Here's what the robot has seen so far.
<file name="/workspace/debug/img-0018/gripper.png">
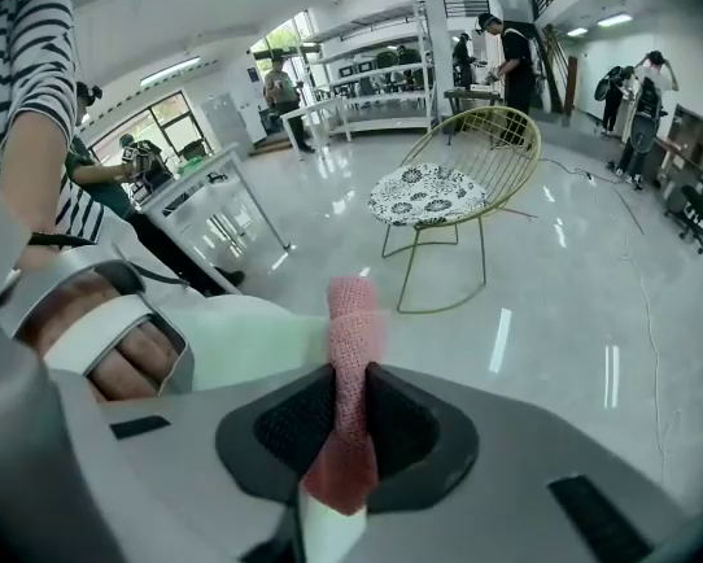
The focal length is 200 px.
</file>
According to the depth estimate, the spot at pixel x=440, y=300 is 34.7 inches from the camera.
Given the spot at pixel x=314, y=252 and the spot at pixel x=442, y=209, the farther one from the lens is the spot at pixel x=314, y=252.
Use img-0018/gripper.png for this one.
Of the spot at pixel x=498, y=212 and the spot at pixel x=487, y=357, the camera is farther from the spot at pixel x=498, y=212.
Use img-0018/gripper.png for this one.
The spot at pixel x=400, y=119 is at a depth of 97.5 inches.
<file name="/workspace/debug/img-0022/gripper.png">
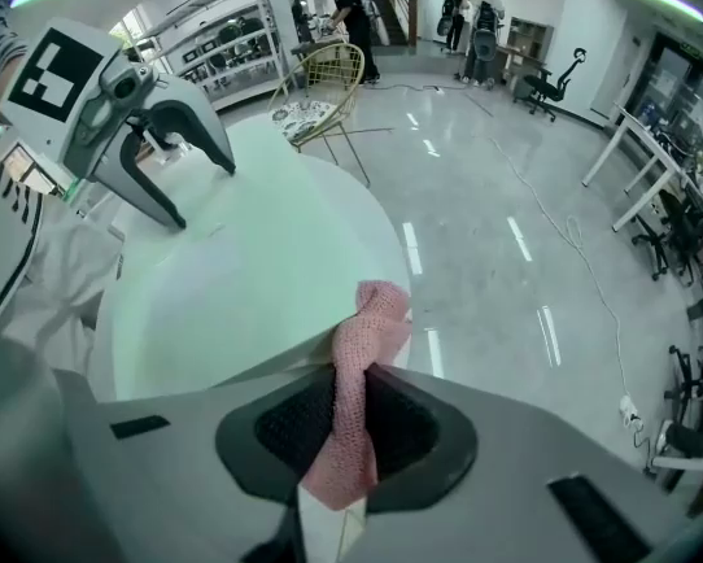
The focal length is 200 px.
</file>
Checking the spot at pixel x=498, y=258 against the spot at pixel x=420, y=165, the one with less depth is the spot at pixel x=498, y=258.
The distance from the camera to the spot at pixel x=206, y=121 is 4.5 inches.
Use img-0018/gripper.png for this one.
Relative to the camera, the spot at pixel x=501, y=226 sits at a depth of 41.1 inches.
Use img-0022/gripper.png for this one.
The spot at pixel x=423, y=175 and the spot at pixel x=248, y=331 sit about 52.1 inches from each other.
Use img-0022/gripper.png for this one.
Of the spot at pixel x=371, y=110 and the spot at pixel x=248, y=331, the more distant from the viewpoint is the spot at pixel x=371, y=110.
